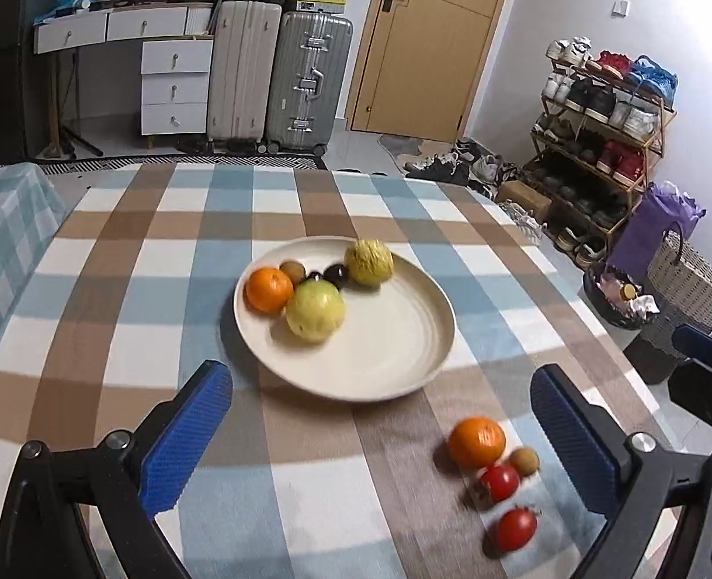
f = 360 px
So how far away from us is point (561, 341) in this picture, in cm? 41.5 cm
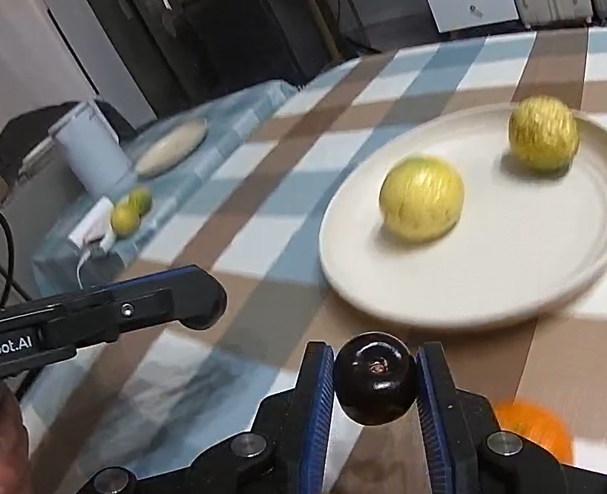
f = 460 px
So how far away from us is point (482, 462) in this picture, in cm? 6.8 cm
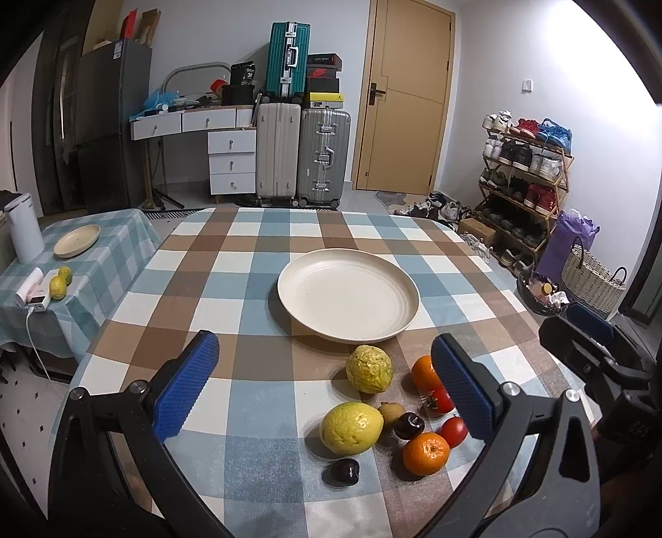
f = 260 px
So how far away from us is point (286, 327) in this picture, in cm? 33.6 cm
